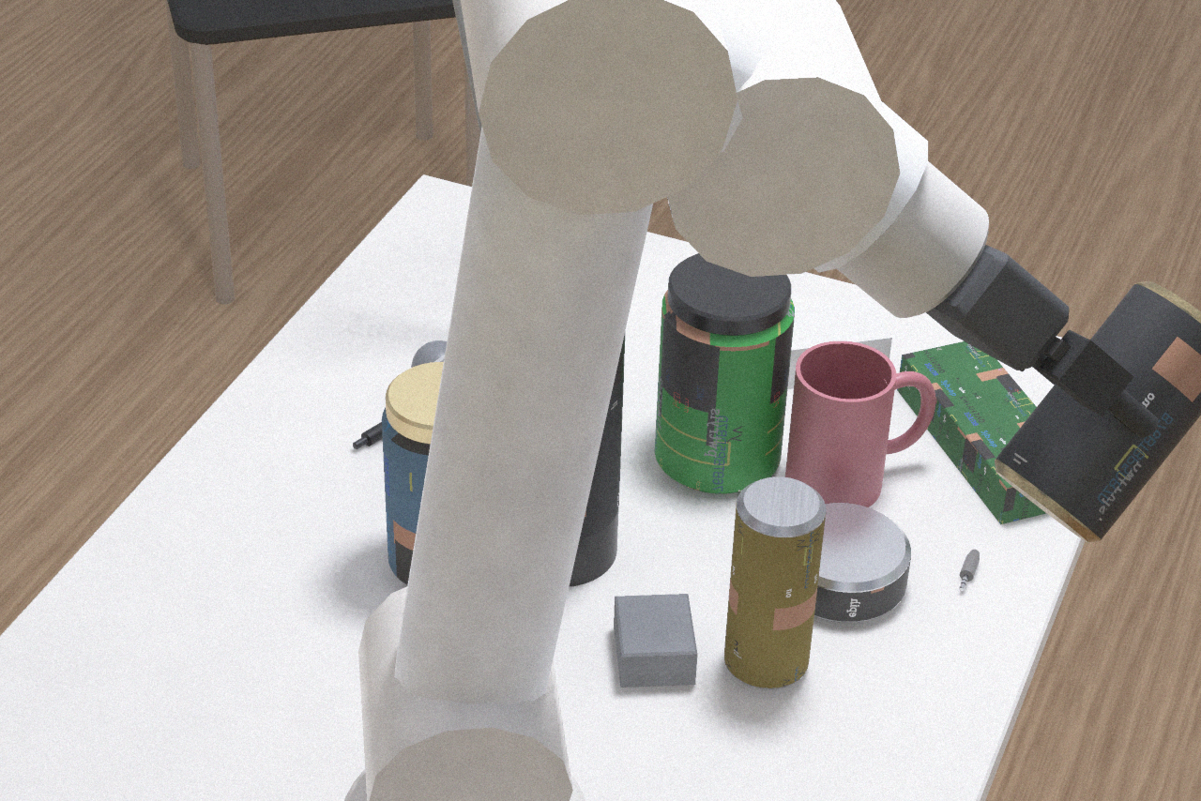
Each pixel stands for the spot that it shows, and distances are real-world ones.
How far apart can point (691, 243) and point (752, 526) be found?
0.328 meters

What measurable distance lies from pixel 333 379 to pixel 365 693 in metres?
0.457

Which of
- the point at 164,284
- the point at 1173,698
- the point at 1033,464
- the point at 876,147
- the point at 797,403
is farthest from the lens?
the point at 164,284

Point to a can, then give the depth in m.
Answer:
[860, 565], 1.430 m

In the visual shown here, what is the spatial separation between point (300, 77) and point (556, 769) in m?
2.806

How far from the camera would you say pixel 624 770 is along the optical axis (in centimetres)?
133.5

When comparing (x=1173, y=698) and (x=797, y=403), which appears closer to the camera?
(x=797, y=403)

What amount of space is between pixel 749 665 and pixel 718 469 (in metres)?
0.180

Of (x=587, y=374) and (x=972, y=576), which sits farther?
(x=972, y=576)

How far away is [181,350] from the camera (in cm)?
321.1

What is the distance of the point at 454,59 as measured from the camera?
12.737ft

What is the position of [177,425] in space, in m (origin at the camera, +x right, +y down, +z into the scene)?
(-0.579, 0.034, 3.077)

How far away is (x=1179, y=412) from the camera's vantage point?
43.49 inches

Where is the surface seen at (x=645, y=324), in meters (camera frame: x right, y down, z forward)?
(0.033, -0.057, 1.687)

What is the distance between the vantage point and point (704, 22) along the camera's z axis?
35.47 inches

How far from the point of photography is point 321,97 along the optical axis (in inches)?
148.53

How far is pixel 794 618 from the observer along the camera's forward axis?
1351 millimetres

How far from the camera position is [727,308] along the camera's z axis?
145.0cm

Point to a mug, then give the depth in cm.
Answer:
(846, 429), 147.5 cm
